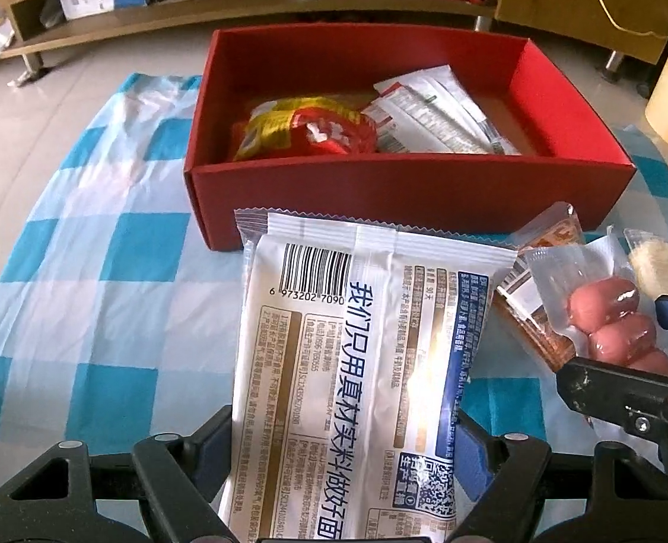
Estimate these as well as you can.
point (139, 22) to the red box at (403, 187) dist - 82.1 cm
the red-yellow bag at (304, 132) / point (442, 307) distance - 15.4 cm
